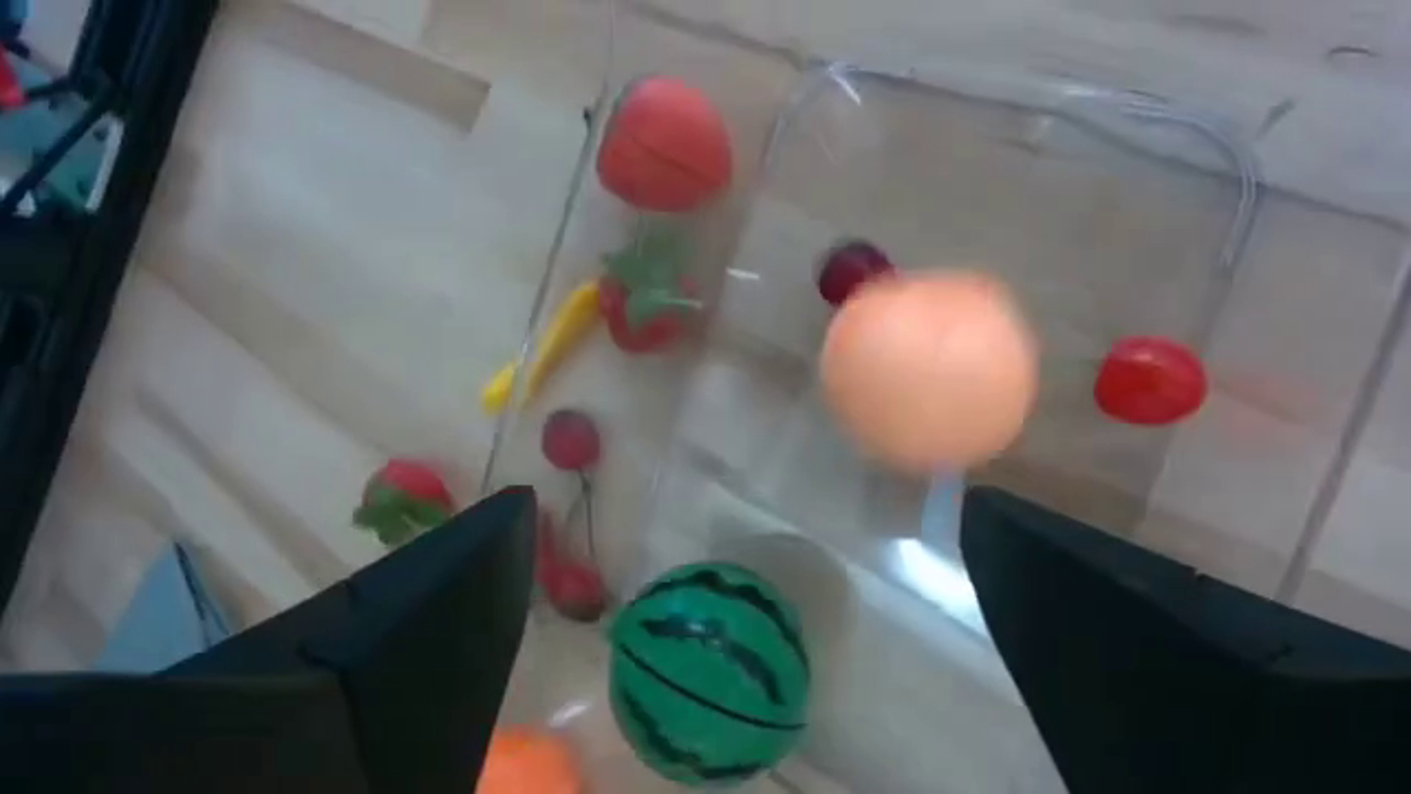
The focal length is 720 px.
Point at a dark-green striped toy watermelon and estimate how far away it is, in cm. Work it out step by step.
Location: (706, 642)
Edge pixels: (608, 677), (807, 670)
Size in the image = sqrt((807 - 608)**2 + (677 - 670)**2) = 199 px
Physical size ~ 5.7 cm
Depth = focal length * physical size / size in the image = 720 * 5.7 / 199 = 20.6 cm
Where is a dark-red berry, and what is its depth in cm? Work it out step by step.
Location: (856, 272)
Edge pixels: (818, 287), (875, 250)
Size in the image = sqrt((875 - 818)**2 + (287 - 250)**2) = 68 px
Physical size ~ 2.0 cm
Depth = focal length * physical size / size in the image = 720 * 2.0 / 68 = 21.2 cm
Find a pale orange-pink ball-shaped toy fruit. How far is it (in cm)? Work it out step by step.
Location: (929, 367)
Edge pixels: (821, 371), (1037, 371)
Size in the image = 1037 - 821 = 216 px
Physical size ~ 5.5 cm
Depth = focal length * physical size / size in the image = 720 * 5.5 / 216 = 18.3 cm
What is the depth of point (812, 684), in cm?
23.8
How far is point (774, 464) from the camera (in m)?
0.247
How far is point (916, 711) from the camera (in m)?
0.225
